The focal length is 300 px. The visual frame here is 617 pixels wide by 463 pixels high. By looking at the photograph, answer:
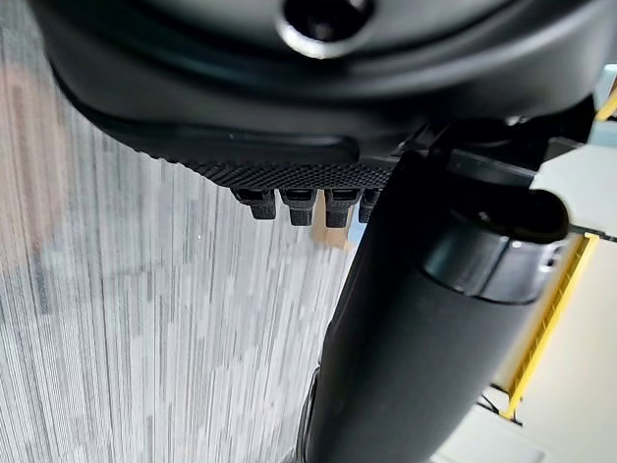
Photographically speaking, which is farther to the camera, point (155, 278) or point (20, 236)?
point (155, 278)

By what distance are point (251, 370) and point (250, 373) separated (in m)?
0.014

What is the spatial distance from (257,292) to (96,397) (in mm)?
587

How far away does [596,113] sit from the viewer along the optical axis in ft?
0.164

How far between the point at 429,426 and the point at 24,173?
0.702 m

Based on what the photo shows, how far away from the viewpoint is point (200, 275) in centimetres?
93.3

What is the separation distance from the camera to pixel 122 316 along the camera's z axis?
76.0 cm

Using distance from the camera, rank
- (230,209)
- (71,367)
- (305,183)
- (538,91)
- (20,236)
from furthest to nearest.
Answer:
(230,209) > (71,367) > (20,236) > (305,183) > (538,91)

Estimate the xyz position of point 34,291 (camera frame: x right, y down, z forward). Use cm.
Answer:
(-52.5, 11.6, 59.1)

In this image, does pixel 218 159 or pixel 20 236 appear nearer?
pixel 218 159

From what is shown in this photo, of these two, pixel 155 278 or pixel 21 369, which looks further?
pixel 155 278

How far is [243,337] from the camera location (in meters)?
1.223

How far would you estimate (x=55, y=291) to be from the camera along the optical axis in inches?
24.44

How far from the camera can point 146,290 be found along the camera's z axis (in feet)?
2.612

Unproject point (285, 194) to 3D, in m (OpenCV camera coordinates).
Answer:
(-0.012, -0.020, 0.163)

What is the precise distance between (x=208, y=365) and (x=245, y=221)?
0.555 metres

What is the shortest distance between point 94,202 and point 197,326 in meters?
0.523

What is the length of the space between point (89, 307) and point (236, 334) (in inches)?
23.10

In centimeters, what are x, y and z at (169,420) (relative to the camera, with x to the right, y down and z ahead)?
(-47.5, 64.7, 101.6)

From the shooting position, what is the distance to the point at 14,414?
0.619m

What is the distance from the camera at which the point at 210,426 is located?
1.231 m

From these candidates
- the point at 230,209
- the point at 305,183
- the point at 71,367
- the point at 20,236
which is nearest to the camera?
the point at 305,183

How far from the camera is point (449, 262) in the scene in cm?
4.7
